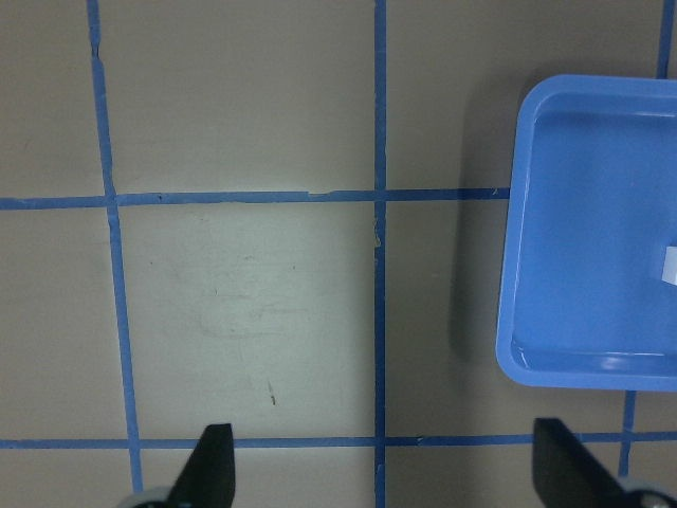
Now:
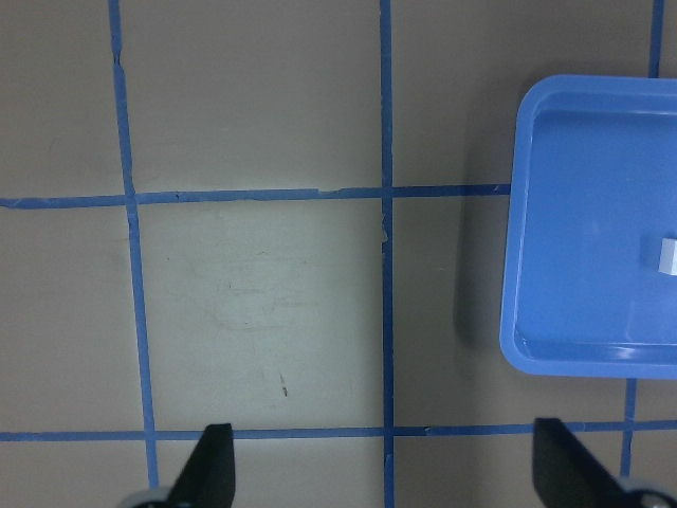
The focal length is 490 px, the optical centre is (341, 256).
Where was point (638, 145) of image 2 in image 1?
[643, 148]
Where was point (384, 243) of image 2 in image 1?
[377, 249]
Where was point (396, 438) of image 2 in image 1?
[387, 448]
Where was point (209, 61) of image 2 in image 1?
[194, 56]
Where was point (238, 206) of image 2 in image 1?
[224, 209]
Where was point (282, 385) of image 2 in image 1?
[271, 394]
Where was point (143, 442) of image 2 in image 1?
[126, 451]
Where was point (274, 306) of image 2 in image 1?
[262, 312]
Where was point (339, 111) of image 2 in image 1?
[330, 110]
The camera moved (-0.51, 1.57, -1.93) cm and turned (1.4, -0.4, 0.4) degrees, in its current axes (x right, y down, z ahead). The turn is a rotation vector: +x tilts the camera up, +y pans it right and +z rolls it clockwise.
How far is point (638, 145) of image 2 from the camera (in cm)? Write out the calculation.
In image 1: (643, 148)
Lens distortion: small
Without the rotation = (643, 148) rotated by (-1.4, 0.4, -0.4) degrees = (645, 158)
Shift in y = 158 − 145 = 13 px
Pixels from centre = 158 − 256 = -98 px
Depth = (focal length × move down − pixels from centre × move ahead) / shift = (490 × 1.57 − (-98) × (-1.93)) / 13 = (769.3 − 189.14) / 13 = 580.16 / 13 = 44.6 cm
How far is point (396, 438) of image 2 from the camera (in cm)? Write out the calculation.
In image 1: (387, 448)
Lens distortion: small
Without the rotation = (387, 448) rotated by (-1.4, 0.4, -0.4) degrees = (392, 462)
Shift in y = 462 − 438 = 24 px
Pixels from centre = 462 − 256 = 206 px
Depth = (focal length × move down − pixels from centre × move ahead) / shift = (490 × 1.57 − 206 × (-1.93)) / 24 = (769.3 − (-397.58)) / 24 = 1166.88 / 24 = 48.6 cm
